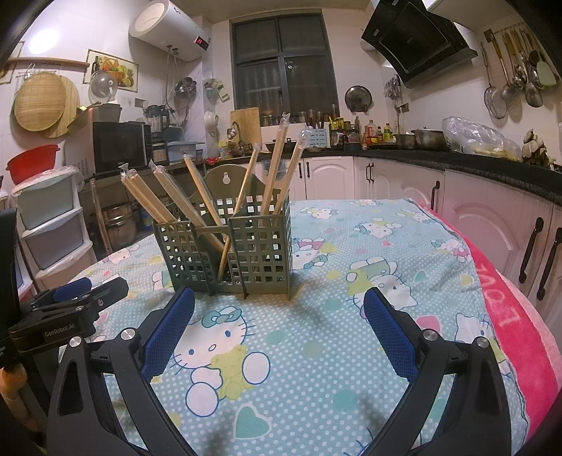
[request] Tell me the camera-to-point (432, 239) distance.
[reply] 34.8 centimetres
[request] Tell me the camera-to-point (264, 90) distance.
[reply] 213.4 centimetres
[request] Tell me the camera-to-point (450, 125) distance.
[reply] 40.3 centimetres
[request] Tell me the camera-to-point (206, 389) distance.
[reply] 13.8 centimetres
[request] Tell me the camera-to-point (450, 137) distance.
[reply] 40.9 centimetres
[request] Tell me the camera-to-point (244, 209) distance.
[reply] 29.3 centimetres
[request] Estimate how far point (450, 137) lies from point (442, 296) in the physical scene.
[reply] 47.6 centimetres
